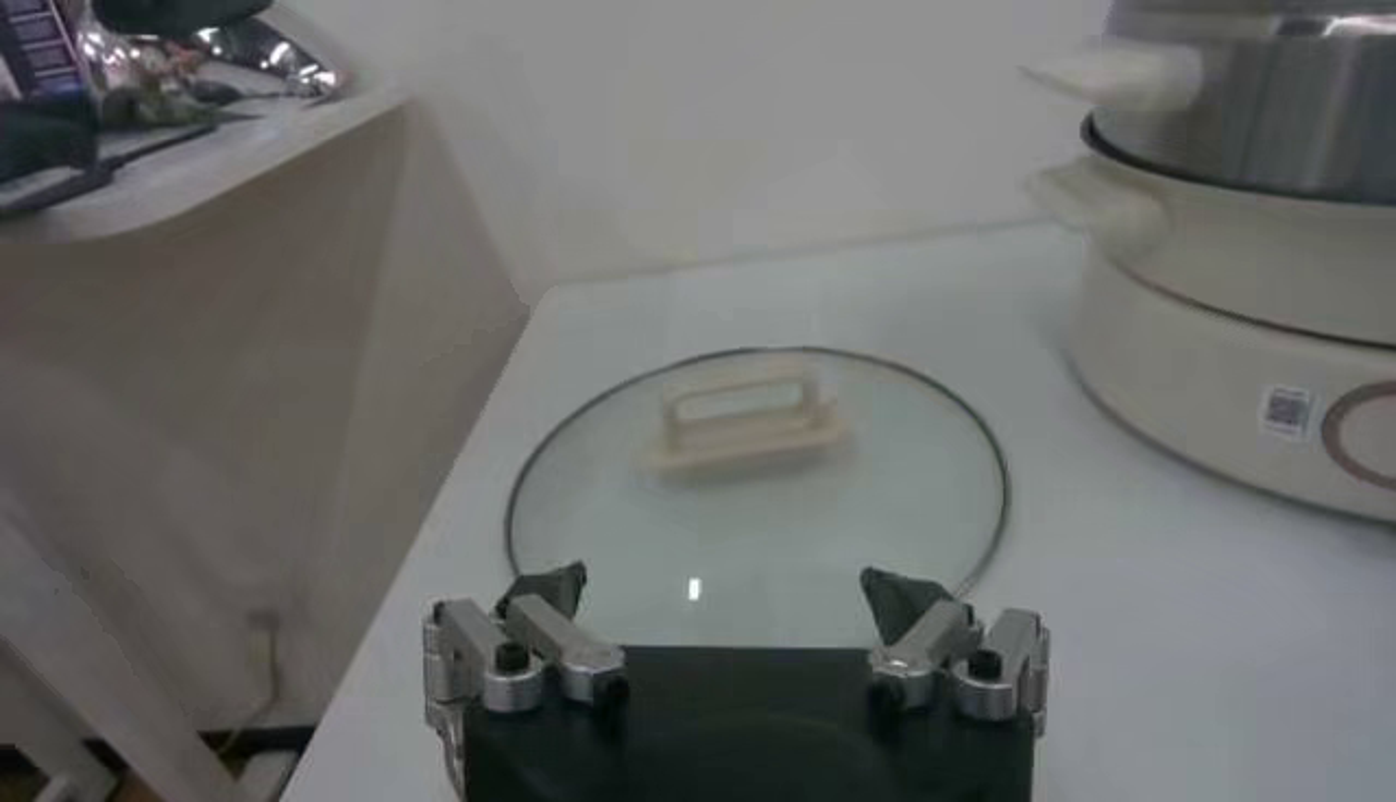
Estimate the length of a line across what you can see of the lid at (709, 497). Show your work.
True size ≈ 27.5 cm
Edge pixels: (513, 497), (1008, 497)
Size in the image = 1008 - 513 = 495 px
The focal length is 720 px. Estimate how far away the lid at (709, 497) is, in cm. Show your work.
Distance from the camera = focal length * true size / size in the image = 720 * 27.5 / 495 = 40.0 cm
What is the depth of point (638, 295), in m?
0.650
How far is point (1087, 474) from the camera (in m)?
0.374
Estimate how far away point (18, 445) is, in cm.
83.8
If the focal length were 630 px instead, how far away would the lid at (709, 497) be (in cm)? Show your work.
Distance from the camera = focal length * true size / size in the image = 630 * 27.5 / 495 = 35.0 cm
